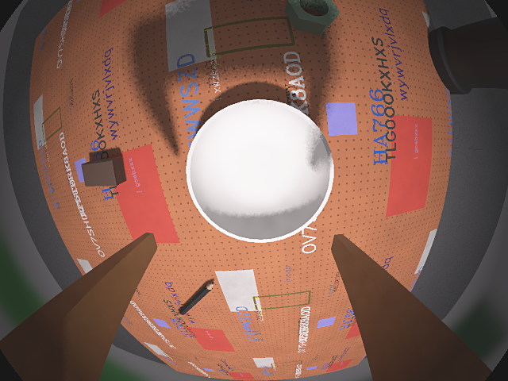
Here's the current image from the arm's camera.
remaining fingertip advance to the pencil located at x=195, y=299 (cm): 7
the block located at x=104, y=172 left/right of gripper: left
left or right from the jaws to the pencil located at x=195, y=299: left
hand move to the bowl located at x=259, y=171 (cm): right 1, up 2, forward 7
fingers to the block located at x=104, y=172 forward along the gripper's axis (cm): 6
